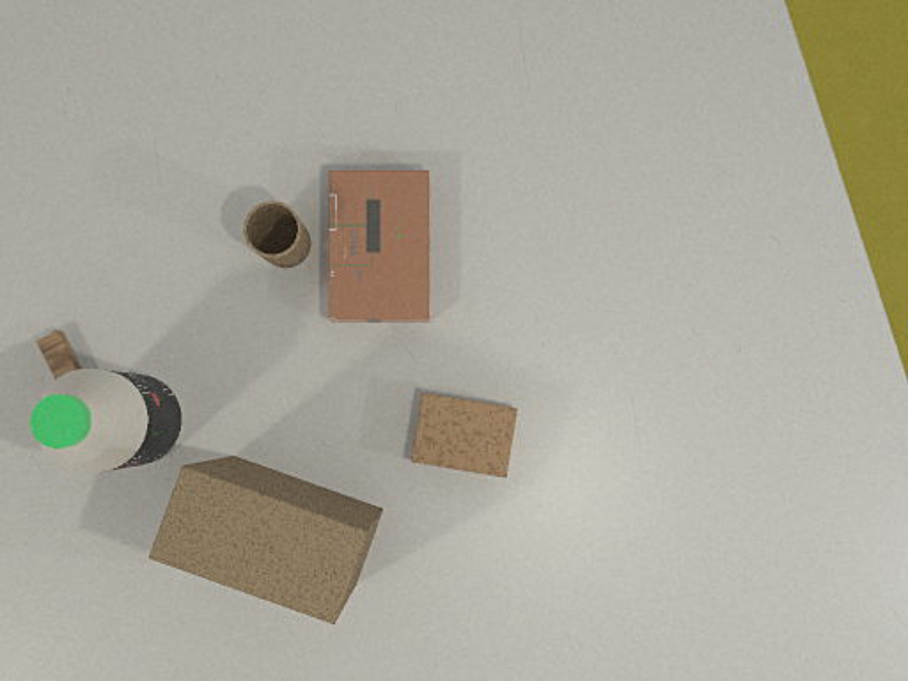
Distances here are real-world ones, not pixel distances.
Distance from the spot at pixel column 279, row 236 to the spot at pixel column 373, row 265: 0.077 metres
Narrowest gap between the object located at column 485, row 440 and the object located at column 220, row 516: 0.039 metres
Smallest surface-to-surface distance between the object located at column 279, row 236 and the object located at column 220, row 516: 0.135 metres
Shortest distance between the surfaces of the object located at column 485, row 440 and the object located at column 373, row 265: 0.050 metres
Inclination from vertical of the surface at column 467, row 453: 90°
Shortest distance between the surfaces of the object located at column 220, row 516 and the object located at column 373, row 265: 0.111 metres
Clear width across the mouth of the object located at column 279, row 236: 0.034 metres
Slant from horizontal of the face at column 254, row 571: 0°
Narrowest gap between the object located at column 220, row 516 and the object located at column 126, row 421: 0.038 metres
